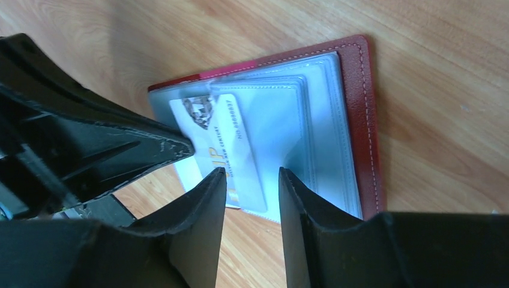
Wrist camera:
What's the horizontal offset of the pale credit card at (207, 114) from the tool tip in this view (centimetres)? 2.2 centimetres left
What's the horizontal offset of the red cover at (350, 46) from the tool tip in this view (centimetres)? 5.0 centimetres right
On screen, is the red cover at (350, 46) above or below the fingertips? above
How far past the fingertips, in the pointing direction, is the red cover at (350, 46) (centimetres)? 2.4 centimetres
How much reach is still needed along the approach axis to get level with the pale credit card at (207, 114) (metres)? 0.036 metres
